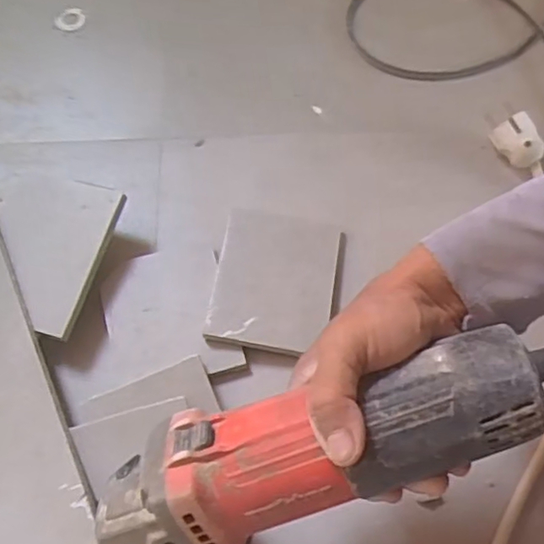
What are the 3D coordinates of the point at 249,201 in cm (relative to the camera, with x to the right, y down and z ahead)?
(-1.9, -5.9, 52.1)

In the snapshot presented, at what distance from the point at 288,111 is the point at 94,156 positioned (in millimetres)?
178

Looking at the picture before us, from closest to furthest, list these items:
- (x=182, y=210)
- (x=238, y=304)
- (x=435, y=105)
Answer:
(x=238, y=304), (x=182, y=210), (x=435, y=105)

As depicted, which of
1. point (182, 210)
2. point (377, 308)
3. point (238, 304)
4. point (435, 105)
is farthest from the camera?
point (435, 105)

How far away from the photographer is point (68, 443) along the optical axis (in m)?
0.411

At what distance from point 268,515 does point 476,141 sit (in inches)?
15.61

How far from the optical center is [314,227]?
0.513m

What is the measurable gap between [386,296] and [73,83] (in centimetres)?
40.2

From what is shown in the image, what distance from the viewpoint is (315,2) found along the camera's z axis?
2.042 ft

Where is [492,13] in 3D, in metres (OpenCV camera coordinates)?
(0.222, -0.260, 0.622)

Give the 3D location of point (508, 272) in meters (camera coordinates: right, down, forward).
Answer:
(0.121, 0.000, 0.314)

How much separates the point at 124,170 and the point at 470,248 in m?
0.330

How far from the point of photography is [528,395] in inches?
10.98

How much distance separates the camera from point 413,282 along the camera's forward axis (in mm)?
314

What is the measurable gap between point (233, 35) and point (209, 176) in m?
0.168

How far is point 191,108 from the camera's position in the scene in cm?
56.0

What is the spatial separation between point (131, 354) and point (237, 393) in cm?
8.5

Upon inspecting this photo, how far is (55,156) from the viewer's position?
0.545 meters

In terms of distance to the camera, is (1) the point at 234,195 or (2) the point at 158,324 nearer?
(2) the point at 158,324

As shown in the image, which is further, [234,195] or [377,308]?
[234,195]

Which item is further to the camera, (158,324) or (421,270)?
(158,324)

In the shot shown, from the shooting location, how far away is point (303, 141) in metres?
0.556

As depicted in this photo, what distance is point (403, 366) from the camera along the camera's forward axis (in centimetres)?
29.9
